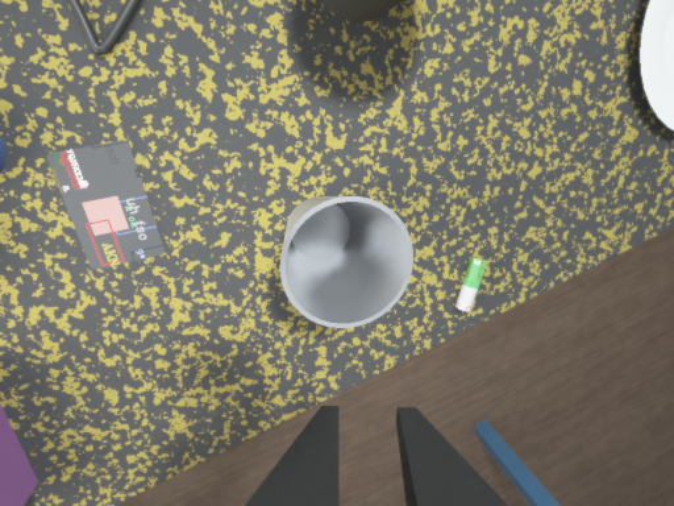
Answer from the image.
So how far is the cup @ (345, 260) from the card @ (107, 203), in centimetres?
Just about 18.1 centimetres.
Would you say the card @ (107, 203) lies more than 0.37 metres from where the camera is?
no
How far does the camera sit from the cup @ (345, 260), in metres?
It's 0.299 metres away.
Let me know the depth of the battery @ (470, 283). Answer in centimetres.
The depth is 34.0 centimetres.
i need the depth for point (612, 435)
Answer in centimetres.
That's 170.5 centimetres.
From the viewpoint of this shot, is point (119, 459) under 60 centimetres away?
yes
